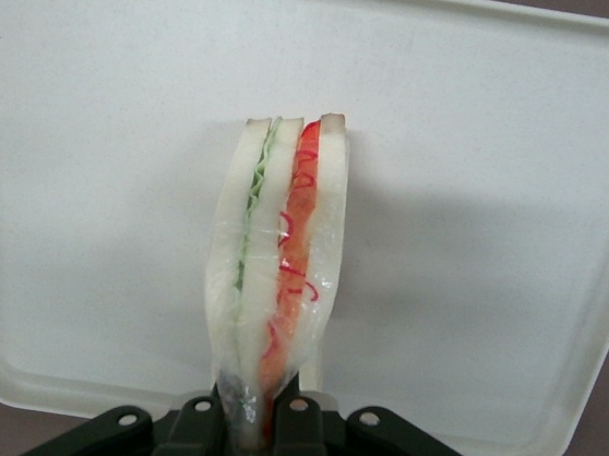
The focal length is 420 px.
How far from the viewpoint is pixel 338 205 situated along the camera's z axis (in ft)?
0.514

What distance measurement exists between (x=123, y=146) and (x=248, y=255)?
0.129 metres

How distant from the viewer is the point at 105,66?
0.713 feet

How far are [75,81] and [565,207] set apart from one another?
271 mm

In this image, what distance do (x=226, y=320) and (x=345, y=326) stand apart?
0.135 meters

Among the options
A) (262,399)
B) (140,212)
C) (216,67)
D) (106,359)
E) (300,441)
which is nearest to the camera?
(300,441)

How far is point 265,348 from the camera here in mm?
129

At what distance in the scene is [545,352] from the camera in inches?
10.08

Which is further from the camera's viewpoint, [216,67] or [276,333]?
[216,67]

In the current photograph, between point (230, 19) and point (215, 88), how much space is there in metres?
0.034

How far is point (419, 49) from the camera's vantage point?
213 millimetres

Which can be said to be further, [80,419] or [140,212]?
[80,419]

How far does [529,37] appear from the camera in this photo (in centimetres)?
21.1

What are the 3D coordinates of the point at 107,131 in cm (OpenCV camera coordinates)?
(-10.6, -5.2, 22.6)

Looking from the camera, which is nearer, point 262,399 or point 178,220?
point 262,399

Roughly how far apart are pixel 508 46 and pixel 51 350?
315 millimetres

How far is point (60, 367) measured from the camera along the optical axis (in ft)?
0.872

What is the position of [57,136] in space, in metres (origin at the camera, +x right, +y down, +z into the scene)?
(-0.135, -0.050, 0.227)

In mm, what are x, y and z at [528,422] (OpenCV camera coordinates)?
(144, 125, 270)

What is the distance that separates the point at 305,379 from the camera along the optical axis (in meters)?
0.139

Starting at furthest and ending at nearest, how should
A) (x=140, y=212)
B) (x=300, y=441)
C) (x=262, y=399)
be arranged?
(x=140, y=212) → (x=262, y=399) → (x=300, y=441)

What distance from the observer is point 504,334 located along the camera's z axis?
25.3 centimetres

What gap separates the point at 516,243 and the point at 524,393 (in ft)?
0.327
